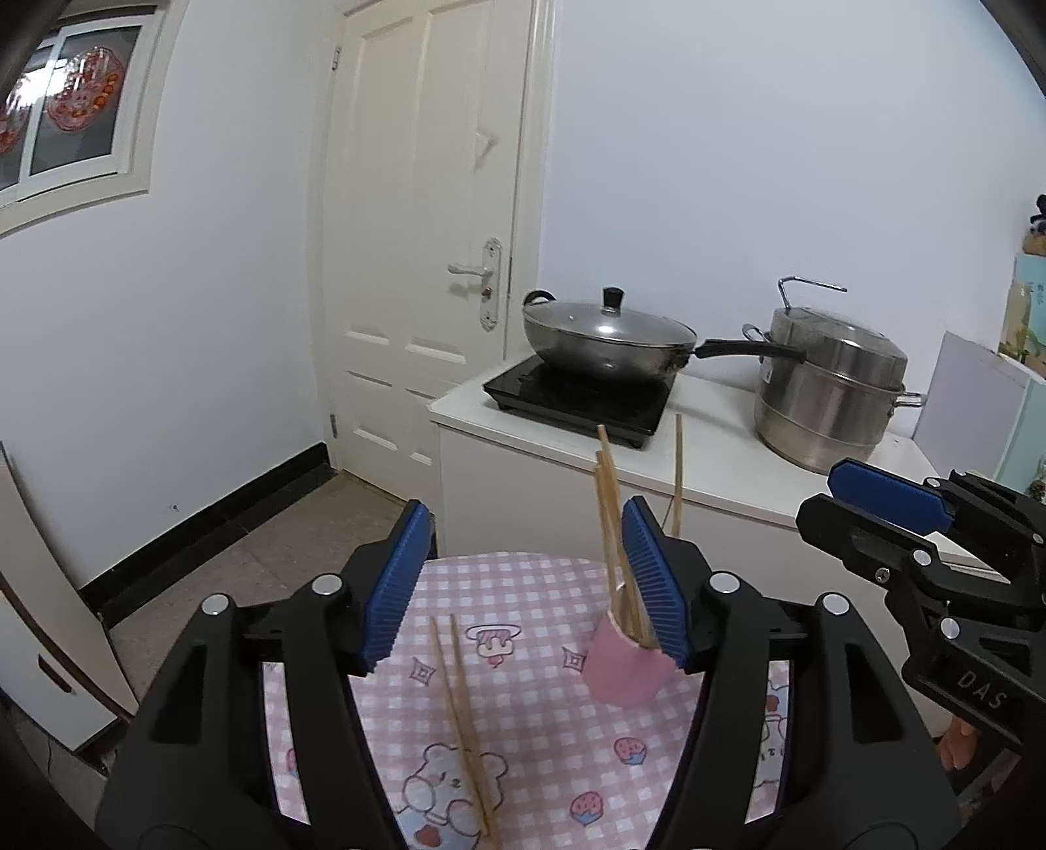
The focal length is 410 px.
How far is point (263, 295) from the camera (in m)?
1.241
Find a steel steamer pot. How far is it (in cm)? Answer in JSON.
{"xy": [831, 386], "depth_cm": 48.2}
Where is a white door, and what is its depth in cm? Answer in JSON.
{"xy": [425, 229], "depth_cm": 110.3}
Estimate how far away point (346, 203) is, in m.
1.201
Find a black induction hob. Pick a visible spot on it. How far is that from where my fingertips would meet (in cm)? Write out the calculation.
Where the fingertips would meet: pixel (525, 508), depth ≈ 13.1 cm
Black induction hob: pixel (576, 399), depth ≈ 63.3 cm
Ahead = object depth - fingertip depth = 63.3 - 13.1 = 50.2 cm
Right of the fingertips ≈ 7.9 cm
Down from the fingertips ≈ -4.0 cm
Distance = √(ahead² + right² + down²) = √(50.2² + 7.9² + (-4.0)²) = 51.0 cm
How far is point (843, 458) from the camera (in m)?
0.500
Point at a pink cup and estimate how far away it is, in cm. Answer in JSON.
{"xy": [622, 674], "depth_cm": 25.8}
